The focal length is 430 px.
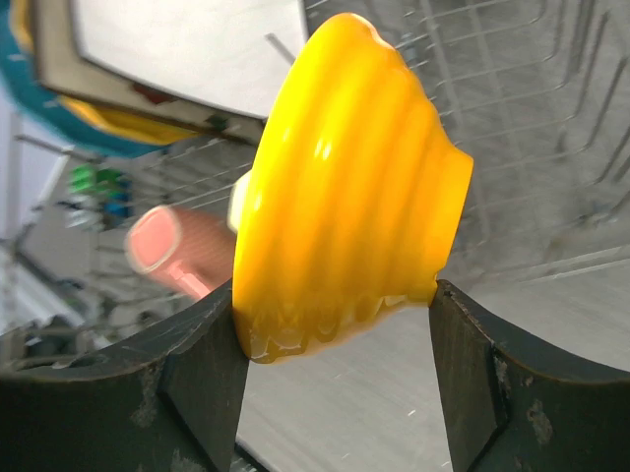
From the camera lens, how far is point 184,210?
35.8cm

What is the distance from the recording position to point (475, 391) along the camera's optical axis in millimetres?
91

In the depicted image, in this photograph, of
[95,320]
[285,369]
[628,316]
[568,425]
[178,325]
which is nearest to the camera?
[568,425]

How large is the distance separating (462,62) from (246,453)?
1.497ft

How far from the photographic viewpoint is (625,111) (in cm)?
34.3

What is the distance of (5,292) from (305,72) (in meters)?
0.707

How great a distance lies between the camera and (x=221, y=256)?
36.2cm

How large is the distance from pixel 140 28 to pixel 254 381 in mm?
340

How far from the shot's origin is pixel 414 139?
11.6 centimetres

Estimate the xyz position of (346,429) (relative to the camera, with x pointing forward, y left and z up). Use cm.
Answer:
(40.4, -3.0, -18.5)

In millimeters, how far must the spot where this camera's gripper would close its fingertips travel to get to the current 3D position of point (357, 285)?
33

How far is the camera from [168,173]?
21.84 inches

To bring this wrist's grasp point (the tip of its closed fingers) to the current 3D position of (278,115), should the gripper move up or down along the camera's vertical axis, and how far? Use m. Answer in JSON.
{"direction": "up", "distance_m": 0.046}

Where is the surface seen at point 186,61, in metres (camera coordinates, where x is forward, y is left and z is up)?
(0.335, 0.098, 0.134)

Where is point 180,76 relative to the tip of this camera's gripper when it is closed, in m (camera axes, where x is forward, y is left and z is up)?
(0.176, 0.109, 0.136)

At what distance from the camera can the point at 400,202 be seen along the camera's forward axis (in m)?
0.114

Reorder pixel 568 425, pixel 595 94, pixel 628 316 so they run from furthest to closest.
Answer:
pixel 595 94
pixel 628 316
pixel 568 425

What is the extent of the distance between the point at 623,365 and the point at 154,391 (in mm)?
372

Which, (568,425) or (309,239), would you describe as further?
(309,239)

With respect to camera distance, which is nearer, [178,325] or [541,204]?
[178,325]

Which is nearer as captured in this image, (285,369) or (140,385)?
(140,385)

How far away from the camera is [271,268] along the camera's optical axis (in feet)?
0.351

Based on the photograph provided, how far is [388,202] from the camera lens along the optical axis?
0.112 meters

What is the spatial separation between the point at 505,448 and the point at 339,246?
5.8 centimetres

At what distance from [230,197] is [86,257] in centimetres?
24.0

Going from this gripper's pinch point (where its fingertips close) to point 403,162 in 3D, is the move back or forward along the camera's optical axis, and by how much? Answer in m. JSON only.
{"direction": "back", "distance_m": 0.036}

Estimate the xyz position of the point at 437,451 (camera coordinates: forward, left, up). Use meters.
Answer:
(0.365, -0.108, -0.191)
